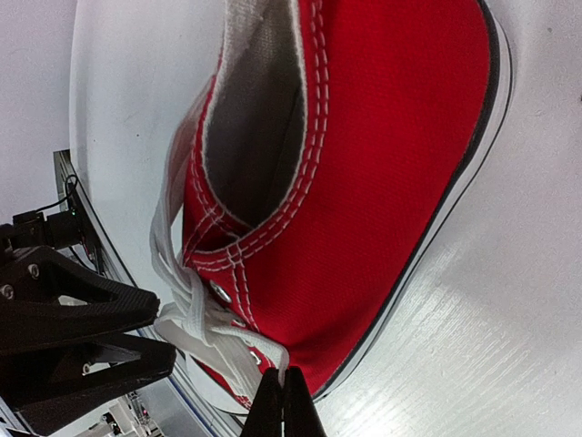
nearer item, pixel (361, 248) vs pixel (31, 221): pixel (361, 248)
depth of pixel (316, 335): 0.092 m
measured depth of pixel (335, 409): 0.068 m
lens-to-pixel (427, 46) distance: 0.049 m
pixel (520, 297) distance to camera: 0.082 m
